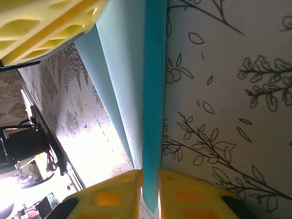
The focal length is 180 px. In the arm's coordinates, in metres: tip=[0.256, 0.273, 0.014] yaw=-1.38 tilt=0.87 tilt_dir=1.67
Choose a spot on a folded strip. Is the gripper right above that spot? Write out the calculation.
Folded strip: pixel (153, 91)
Spot straight below the gripper: (149, 177)
Error right in the image ≈ 0.002 m
Error up in the image ≈ 0.046 m
Image right, in the arm's axes = (cos(yaw), sin(yaw)) = (cos(-1.38), sin(-1.38)) = (0.190, -0.982)
Image up, in the arm's axes = (-sin(yaw), cos(yaw)) = (0.982, 0.190)
Move = error right · image right + error up · image up = 0.002 · (0.190, -0.982) + 0.046 · (0.982, 0.190) = (0.046, 0.007) m
Goal = tip + move = (0.256, 0.273) + (0.046, 0.007) = (0.302, 0.280) m
Length of the move = √(0.046² + 0.007²) = 0.047 m
Lined up (within 0.02 m)? 0.047 ≥ 0.02, so no
